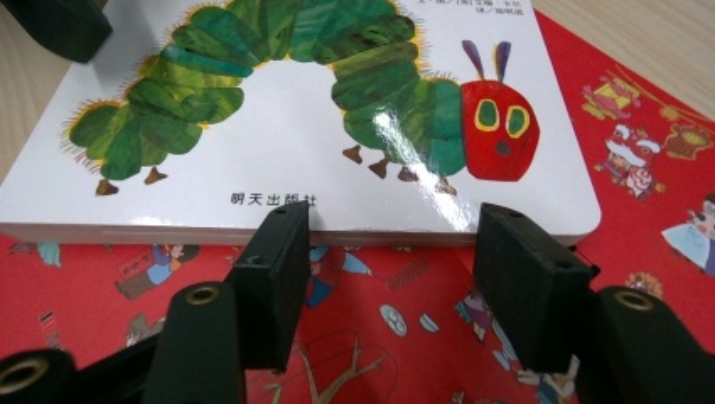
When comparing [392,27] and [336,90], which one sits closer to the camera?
[336,90]

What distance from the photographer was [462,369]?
98 millimetres

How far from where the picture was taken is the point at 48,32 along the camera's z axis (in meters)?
0.099

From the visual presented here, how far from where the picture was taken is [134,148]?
0.104 meters

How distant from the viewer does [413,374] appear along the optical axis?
0.319ft

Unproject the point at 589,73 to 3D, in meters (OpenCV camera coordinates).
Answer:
(0.096, -0.053, 0.150)

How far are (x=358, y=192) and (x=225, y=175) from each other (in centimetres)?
3.7

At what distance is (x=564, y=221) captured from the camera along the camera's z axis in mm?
96

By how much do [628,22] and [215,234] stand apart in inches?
8.56

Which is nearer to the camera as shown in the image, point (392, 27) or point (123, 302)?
point (123, 302)

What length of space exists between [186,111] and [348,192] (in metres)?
0.059

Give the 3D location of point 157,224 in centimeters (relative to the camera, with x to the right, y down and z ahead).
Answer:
(-5.1, 0.6, 9.3)

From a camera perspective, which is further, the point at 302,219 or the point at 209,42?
the point at 209,42

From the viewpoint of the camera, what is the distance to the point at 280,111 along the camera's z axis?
4.46 inches

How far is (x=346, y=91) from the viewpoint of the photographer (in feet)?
0.394

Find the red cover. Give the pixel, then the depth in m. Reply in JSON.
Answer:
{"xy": [658, 143], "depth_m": 0.132}

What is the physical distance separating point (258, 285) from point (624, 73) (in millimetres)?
168

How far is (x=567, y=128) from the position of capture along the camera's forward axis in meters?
0.112
